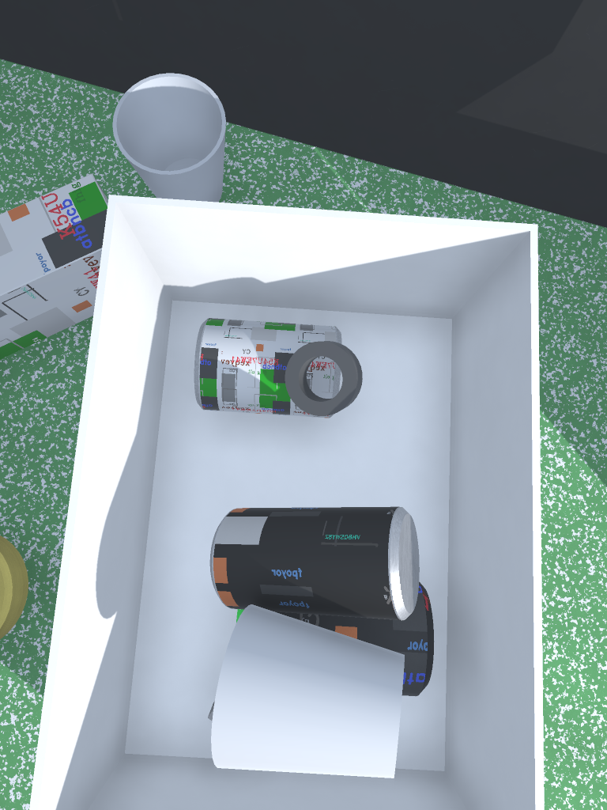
| camera-to-can seen at column 318, row 561 distance | 33cm |
| farther from camera (the cup seen at column 306, row 700 vs the surface at column 7, row 219) | the surface at column 7, row 219 |
| the surface at column 237, row 277 depth (from camera) | 44cm |
| depth of the surface at column 192, row 651 | 45cm |
| the cup seen at column 306, row 700 → the can seen at column 318, row 561 length | 7cm |
| viewer distance to the surface at column 58, row 610 | 30cm |
